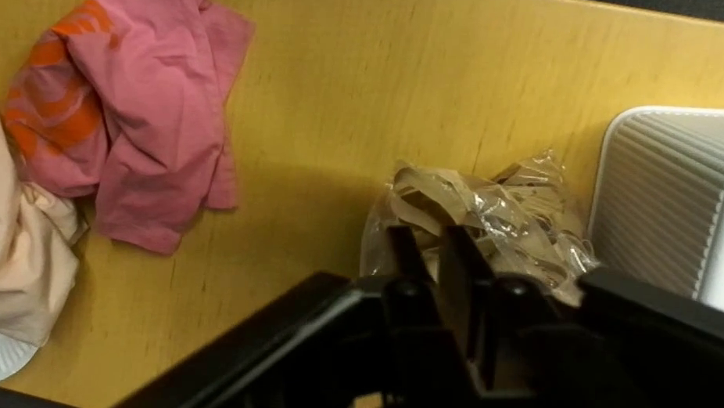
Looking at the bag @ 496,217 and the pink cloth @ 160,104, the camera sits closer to the bag.
